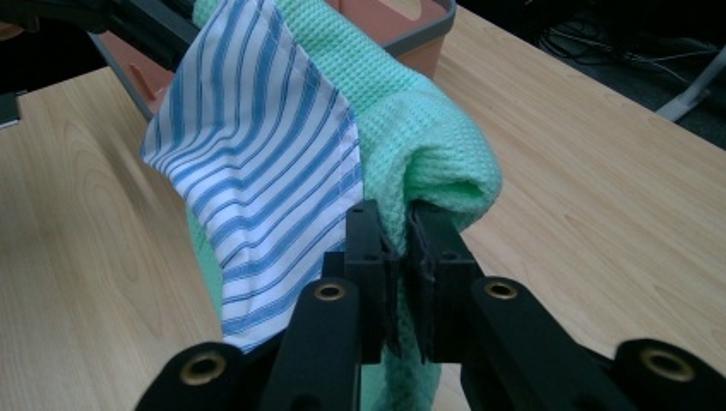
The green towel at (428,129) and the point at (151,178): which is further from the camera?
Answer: point at (151,178)
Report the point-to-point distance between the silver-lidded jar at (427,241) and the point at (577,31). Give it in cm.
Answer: silver-lidded jar not visible
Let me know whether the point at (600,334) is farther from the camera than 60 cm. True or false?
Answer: false
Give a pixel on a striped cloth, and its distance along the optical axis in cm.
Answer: (257,146), 12.8 cm
